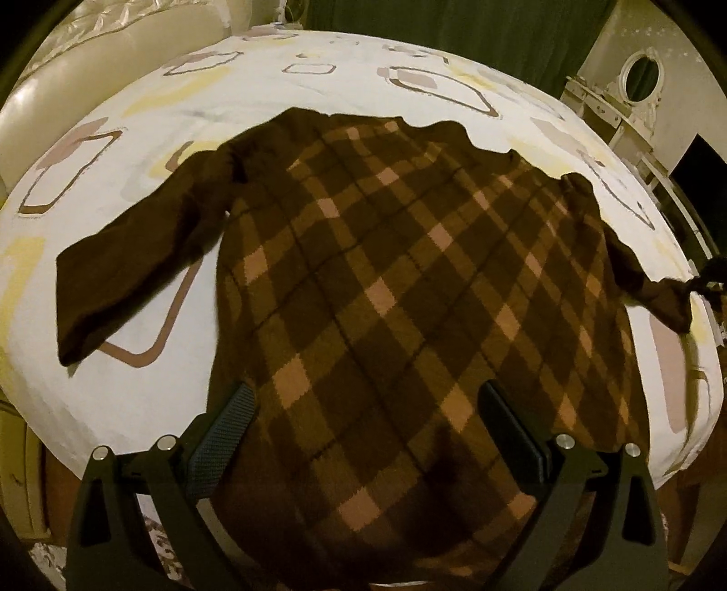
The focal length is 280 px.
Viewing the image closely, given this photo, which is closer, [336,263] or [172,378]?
[172,378]

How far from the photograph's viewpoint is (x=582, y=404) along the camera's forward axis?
139 mm

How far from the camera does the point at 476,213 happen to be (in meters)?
0.208

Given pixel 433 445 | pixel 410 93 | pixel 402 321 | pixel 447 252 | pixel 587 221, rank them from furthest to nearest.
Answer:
pixel 410 93
pixel 587 221
pixel 447 252
pixel 402 321
pixel 433 445

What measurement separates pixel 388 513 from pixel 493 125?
508mm

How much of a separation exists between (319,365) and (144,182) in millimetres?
260

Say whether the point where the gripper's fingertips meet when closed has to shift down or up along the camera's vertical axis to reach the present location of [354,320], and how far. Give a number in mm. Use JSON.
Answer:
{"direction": "up", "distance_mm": 28}

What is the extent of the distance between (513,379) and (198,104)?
51.9 centimetres

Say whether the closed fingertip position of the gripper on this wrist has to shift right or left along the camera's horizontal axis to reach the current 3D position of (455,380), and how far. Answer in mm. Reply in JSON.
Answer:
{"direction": "right", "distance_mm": 49}

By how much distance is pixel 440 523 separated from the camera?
101 millimetres

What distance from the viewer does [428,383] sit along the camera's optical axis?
0.136 meters

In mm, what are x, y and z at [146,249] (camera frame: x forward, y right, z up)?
(136, -140, 37)

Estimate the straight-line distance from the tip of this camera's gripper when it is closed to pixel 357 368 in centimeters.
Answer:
0.7

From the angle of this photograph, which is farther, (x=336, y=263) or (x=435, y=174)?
(x=435, y=174)

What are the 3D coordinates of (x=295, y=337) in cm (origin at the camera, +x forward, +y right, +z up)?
(13.7, -3.5, -1.5)

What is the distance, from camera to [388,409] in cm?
12.7

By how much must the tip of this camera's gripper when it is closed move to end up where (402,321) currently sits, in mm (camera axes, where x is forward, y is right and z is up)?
(20, 21, 27)

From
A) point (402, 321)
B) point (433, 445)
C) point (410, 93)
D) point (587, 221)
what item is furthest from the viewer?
point (410, 93)

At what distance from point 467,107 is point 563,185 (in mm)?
242

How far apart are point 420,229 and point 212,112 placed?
1.119 feet

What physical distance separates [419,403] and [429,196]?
0.524ft

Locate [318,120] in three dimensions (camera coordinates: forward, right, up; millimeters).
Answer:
(240, -47, 195)

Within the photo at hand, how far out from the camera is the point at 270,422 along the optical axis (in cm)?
11.5

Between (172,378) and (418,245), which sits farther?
(418,245)

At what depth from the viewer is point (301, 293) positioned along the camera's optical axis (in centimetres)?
15.0

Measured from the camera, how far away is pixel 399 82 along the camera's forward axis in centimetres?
39.1

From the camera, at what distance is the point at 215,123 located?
0.255 meters
